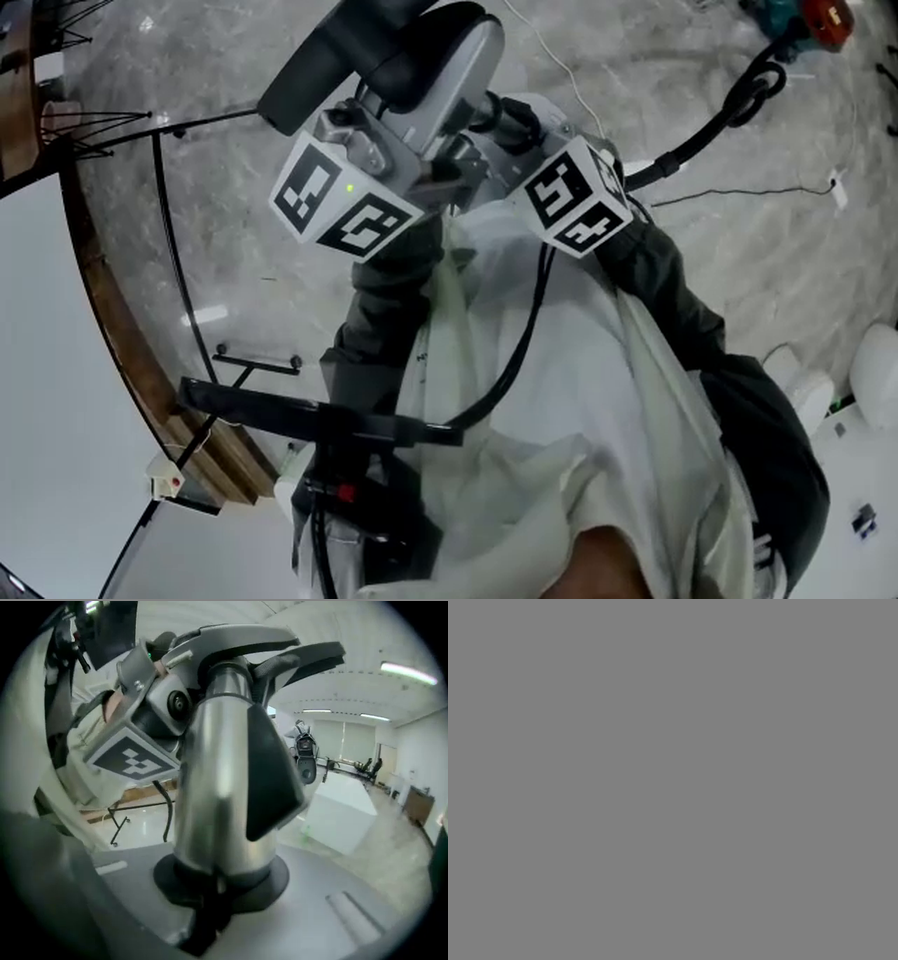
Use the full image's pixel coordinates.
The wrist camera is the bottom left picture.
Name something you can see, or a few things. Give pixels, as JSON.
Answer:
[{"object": "black wedge-shaped fitting", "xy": [269, 776]}, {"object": "wand", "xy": [209, 763]}]

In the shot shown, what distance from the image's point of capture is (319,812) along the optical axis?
0.839 metres
